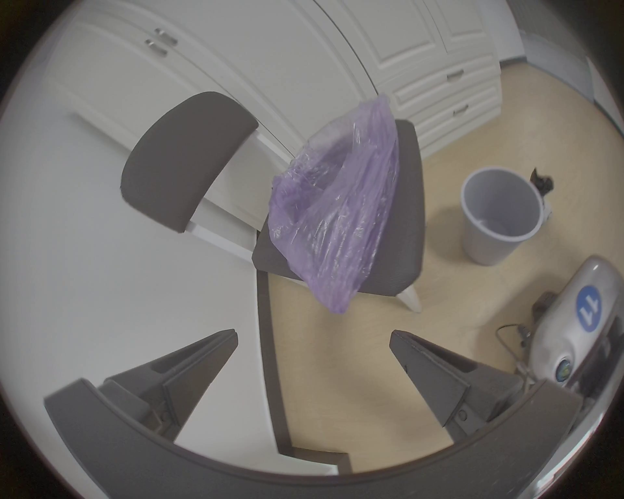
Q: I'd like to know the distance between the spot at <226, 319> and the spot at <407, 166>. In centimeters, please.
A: 83.6 centimetres
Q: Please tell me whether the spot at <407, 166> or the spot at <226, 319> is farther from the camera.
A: The spot at <226, 319>
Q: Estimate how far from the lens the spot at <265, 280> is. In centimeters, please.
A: 101.4 centimetres
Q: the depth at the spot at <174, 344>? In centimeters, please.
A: 44.7 centimetres
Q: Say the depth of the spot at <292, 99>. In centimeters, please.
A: 43.9 centimetres
